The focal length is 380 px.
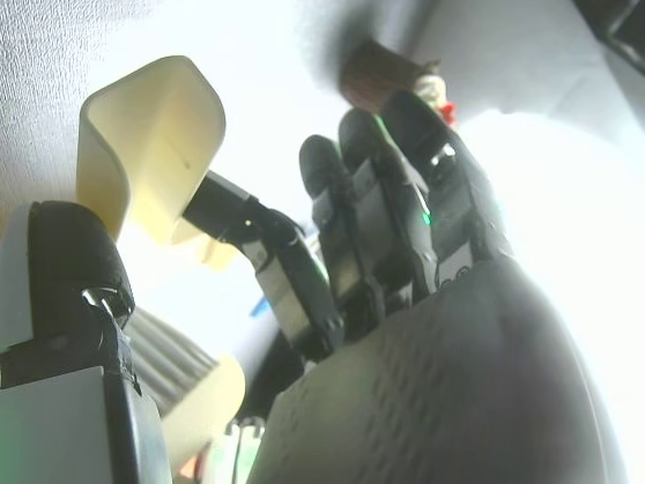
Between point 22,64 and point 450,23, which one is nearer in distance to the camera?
point 22,64

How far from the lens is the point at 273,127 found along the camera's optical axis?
0.839 feet

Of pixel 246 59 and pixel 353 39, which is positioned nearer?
pixel 246 59

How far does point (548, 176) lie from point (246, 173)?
24.3 centimetres

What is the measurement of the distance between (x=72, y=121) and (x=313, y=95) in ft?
0.514

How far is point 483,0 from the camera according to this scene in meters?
0.298

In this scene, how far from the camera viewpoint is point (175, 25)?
158 mm

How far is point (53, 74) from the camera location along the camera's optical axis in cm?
13.6

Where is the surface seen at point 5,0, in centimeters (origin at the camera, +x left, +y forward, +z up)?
(8.6, 11.3, 6.6)

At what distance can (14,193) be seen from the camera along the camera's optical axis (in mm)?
150

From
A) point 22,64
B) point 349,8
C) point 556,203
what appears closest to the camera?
point 22,64

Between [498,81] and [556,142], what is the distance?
0.068 metres

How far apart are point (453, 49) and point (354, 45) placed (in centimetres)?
10.7

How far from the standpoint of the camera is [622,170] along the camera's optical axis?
0.896 feet

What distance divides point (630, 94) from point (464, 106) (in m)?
0.122

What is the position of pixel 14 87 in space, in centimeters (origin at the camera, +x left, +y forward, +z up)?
(9.6, 12.9, 4.8)

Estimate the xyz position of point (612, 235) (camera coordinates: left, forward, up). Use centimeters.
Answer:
(-23.9, 29.5, 0.6)

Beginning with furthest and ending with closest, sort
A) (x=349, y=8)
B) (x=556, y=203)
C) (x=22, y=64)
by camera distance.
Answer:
(x=556, y=203) > (x=349, y=8) > (x=22, y=64)

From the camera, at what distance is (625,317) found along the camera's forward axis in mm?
315

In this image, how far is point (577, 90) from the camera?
274 mm

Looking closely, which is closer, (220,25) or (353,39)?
(220,25)

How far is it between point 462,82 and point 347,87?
4.39 inches

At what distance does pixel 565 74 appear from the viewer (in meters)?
0.275
